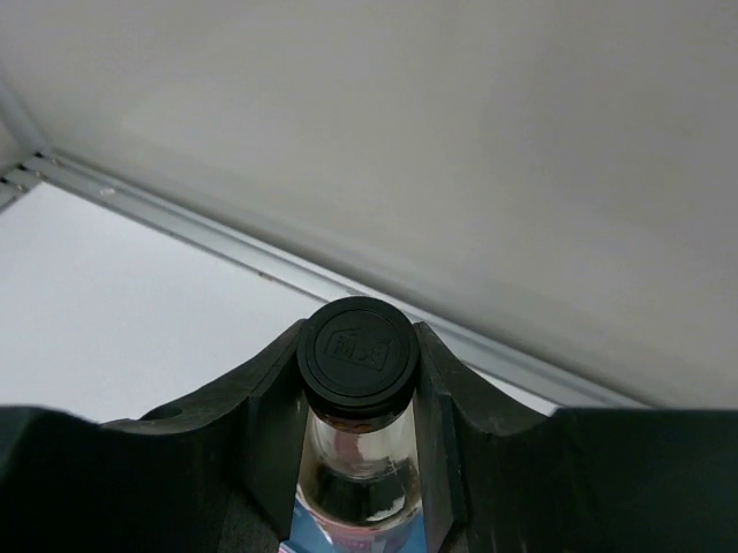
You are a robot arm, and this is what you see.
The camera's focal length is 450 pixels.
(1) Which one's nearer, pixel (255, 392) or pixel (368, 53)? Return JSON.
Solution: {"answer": "pixel (255, 392)"}
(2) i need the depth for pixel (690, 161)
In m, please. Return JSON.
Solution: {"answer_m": 0.28}
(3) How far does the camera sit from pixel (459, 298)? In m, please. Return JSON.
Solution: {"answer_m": 0.50}
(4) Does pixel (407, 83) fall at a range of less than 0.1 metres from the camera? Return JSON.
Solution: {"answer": false}
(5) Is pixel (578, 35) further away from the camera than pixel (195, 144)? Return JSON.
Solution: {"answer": false}
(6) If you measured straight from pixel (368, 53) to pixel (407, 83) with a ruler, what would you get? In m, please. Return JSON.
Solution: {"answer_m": 0.03}
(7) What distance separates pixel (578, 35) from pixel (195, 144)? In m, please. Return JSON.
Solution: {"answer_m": 0.40}
